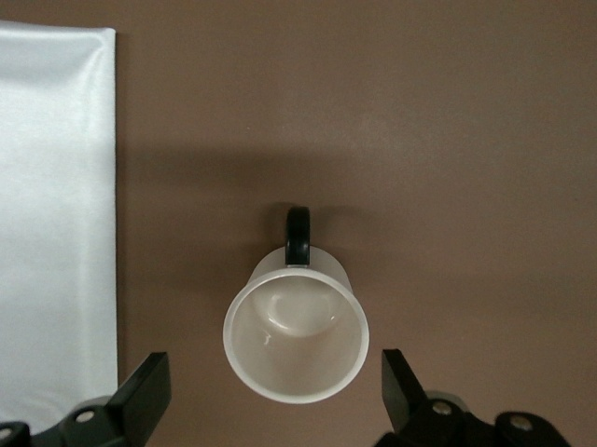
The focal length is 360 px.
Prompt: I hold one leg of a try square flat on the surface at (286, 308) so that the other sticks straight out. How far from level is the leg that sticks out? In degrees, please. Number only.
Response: 86

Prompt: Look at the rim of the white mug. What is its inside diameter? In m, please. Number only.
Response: 0.090

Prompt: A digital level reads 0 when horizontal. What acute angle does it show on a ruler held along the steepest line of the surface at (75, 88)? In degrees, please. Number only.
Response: 0

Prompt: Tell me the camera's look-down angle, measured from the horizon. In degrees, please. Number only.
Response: 79

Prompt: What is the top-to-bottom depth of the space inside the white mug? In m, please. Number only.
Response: 0.081

